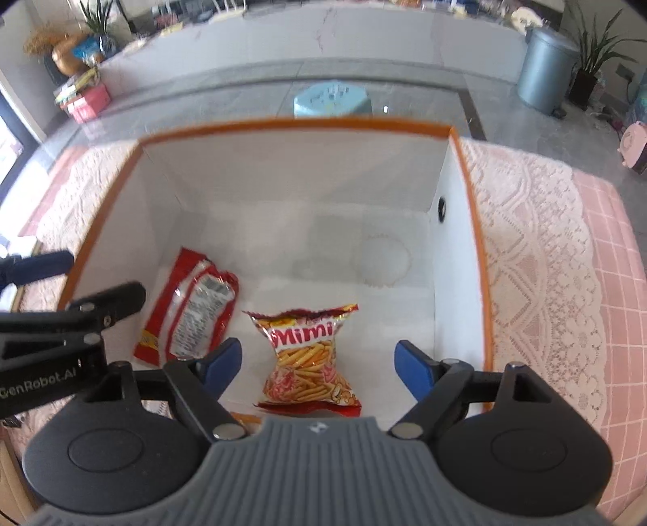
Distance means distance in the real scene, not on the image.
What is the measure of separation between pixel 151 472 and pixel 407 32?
155.3 centimetres

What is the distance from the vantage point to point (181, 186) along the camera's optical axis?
30.1cm

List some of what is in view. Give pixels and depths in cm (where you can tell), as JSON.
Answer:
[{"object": "pink lace cloth", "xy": [538, 251]}, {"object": "Mimi snack bag", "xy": [311, 356], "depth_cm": 19.7}]

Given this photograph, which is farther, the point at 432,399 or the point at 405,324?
the point at 405,324

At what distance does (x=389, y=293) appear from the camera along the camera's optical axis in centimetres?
26.6

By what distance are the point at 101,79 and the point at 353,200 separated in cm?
214.7

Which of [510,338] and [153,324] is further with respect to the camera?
[153,324]

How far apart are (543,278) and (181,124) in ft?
4.589

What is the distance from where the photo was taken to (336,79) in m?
1.145

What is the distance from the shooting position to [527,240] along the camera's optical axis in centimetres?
27.5

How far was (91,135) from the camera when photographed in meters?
1.314

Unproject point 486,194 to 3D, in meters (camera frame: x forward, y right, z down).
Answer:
(0.306, 0.193, -0.091)

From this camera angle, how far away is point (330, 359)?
0.202 meters

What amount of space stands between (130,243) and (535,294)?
16.09 inches

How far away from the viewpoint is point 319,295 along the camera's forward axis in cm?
27.3

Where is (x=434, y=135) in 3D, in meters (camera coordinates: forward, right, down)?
(0.206, 0.089, -0.106)

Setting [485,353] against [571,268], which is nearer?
[485,353]

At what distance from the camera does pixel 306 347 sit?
7.77 inches
